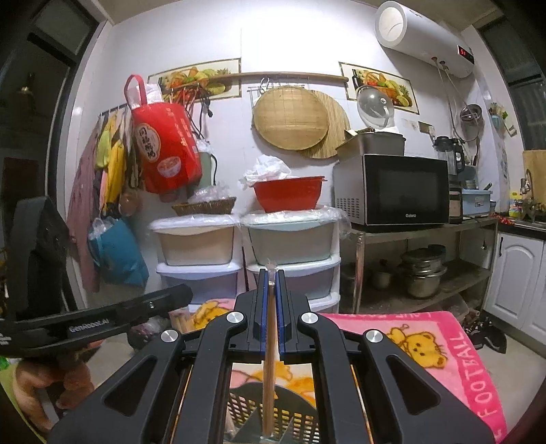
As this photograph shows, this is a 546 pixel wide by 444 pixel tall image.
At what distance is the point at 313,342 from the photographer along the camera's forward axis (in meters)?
0.069

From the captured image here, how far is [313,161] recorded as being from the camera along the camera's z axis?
1015 mm

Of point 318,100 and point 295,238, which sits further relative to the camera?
point 318,100

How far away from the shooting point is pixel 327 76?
3.092ft

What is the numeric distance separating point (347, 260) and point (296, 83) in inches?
40.35

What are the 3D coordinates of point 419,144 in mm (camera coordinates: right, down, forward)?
(972, -522, 1043)

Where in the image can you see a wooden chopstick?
(269, 368)

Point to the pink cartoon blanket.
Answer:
[454,368]

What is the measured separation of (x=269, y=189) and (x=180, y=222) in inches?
13.11

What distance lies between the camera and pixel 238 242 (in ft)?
2.519

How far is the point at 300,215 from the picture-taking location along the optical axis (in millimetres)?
672

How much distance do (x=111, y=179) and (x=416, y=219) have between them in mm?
1412

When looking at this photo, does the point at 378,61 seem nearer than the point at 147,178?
No

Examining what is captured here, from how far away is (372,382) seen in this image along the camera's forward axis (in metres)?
0.049

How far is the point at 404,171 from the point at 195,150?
86.6cm

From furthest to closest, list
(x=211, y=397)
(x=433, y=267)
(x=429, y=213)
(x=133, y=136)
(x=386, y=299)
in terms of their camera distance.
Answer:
(x=133, y=136) → (x=386, y=299) → (x=433, y=267) → (x=429, y=213) → (x=211, y=397)

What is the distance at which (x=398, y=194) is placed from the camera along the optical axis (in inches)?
25.96

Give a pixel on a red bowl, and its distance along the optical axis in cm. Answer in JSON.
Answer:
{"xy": [288, 196], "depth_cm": 72.1}

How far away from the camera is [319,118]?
0.956 meters

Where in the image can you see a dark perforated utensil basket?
[300, 414]

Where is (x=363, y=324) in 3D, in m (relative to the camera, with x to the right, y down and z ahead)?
(0.257, 0.277, 0.494)

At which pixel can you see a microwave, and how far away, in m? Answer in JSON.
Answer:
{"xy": [403, 190], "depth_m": 0.654}
